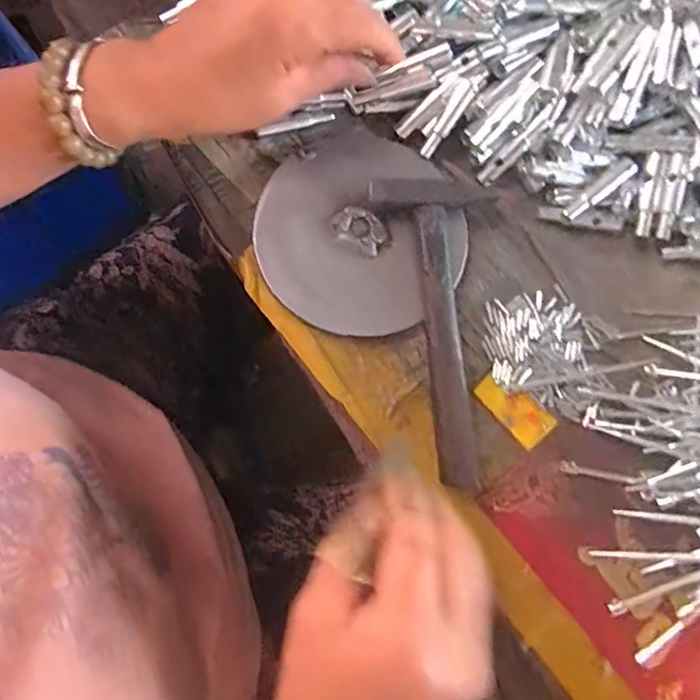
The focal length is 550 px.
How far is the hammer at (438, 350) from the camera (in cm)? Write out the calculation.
Edges: (456, 179), (442, 482)
Physical size across the line of sight ≈ 17.4 cm
Apparent size = sqrt((456 - 442)^2 + (482 - 179)^2) = 303 px
Distance = focal length * physical size / apparent size = 550 * 17.4 / 303 = 31.6 cm
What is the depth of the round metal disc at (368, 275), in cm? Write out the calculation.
Edges: (252, 231), (468, 231)
Physical size across the line of sight ≈ 13.1 cm
Apparent size = 468 - 252 = 216 px
Distance = focal length * physical size / apparent size = 550 * 13.1 / 216 = 33.4 cm
